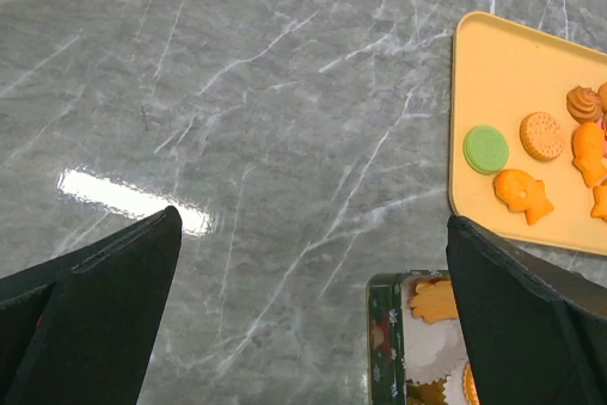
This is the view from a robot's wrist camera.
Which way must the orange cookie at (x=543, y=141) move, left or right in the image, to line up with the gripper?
left
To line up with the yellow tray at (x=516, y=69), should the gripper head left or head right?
right
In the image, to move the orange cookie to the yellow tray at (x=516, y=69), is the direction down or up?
up
